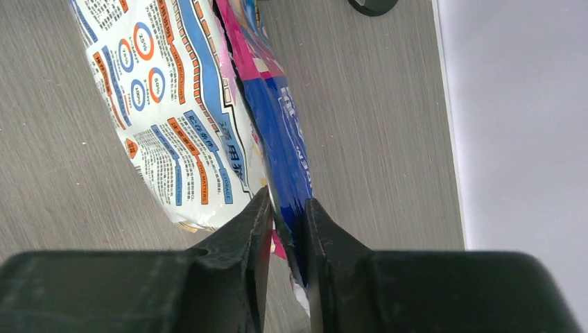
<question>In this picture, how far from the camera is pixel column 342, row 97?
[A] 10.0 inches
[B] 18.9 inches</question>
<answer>B</answer>
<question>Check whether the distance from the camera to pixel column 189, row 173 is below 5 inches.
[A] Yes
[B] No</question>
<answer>B</answer>
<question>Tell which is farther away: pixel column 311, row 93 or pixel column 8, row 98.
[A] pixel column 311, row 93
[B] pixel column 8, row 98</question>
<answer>A</answer>
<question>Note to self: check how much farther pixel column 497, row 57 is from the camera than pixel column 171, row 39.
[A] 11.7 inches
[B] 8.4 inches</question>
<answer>A</answer>
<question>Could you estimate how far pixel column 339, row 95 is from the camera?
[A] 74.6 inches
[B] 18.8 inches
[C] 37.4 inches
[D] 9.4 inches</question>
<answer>B</answer>
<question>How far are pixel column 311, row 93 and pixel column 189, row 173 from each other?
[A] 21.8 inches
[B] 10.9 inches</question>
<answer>B</answer>
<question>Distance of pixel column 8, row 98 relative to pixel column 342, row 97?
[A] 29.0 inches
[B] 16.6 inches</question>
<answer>B</answer>
